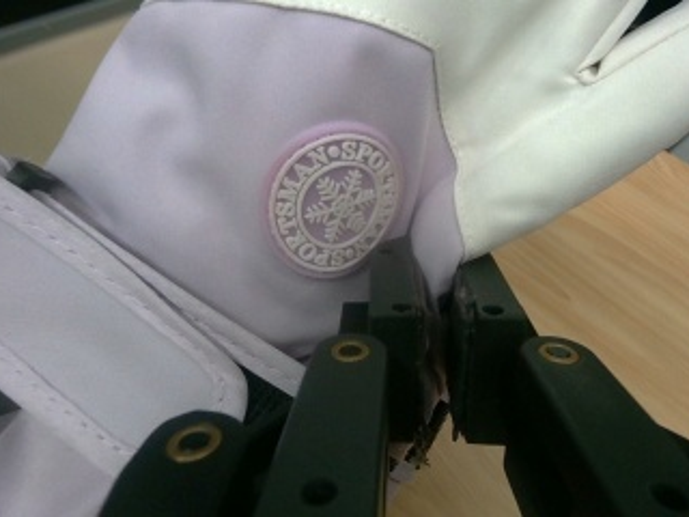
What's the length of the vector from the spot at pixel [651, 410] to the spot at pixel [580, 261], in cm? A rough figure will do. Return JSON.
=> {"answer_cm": 10}
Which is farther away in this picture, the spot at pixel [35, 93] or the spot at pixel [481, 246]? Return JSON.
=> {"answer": "spot at pixel [35, 93]"}
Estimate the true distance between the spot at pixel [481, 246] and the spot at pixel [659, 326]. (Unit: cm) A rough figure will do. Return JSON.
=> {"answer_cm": 26}
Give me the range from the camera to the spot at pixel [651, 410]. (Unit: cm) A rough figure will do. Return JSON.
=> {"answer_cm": 25}
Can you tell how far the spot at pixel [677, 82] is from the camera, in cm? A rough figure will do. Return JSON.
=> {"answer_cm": 8}
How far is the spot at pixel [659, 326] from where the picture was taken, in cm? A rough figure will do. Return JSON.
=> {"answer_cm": 28}
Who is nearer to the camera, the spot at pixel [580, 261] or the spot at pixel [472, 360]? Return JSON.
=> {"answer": "spot at pixel [472, 360]"}
